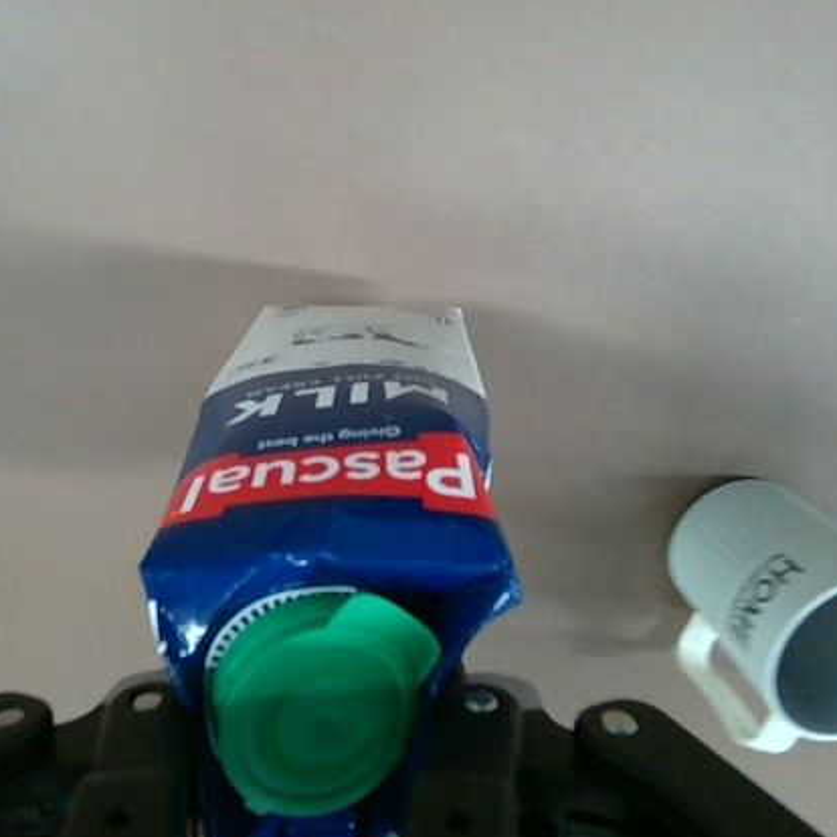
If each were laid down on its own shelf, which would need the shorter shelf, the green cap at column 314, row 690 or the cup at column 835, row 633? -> the green cap
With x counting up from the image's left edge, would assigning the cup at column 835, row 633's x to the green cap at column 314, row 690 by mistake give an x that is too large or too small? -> too large
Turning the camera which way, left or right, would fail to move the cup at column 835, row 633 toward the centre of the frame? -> left
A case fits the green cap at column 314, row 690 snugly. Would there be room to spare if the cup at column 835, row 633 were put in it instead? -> no
